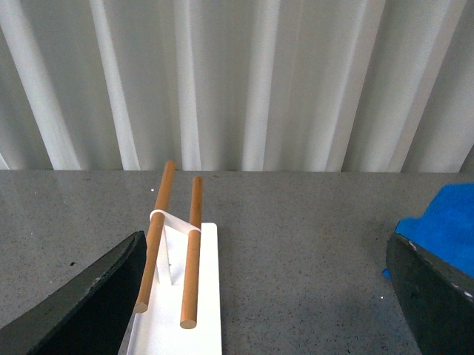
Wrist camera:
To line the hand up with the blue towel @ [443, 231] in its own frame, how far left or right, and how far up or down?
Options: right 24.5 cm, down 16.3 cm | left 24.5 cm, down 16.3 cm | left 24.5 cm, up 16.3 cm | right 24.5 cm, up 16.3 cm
right 24.5 cm, down 16.3 cm
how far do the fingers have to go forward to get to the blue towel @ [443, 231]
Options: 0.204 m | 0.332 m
0.204 m
